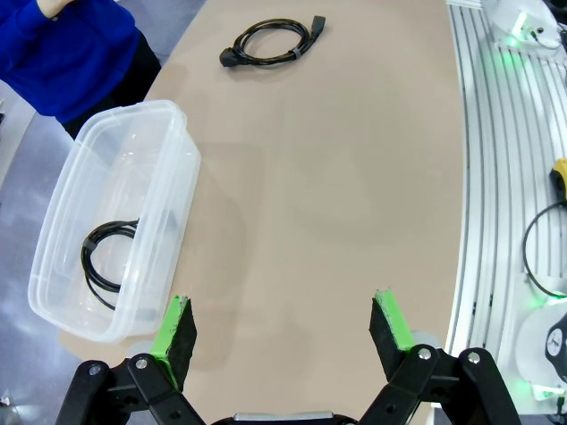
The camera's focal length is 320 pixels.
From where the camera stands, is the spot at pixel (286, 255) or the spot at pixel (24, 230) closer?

the spot at pixel (286, 255)

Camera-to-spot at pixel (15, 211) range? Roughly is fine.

206 centimeters

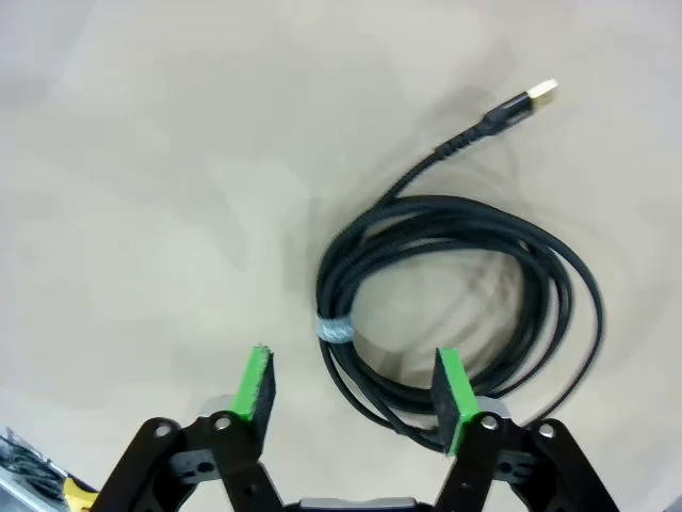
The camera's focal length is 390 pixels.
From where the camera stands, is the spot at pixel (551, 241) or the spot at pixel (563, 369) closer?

the spot at pixel (551, 241)

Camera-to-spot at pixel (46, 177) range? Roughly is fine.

16 centimeters

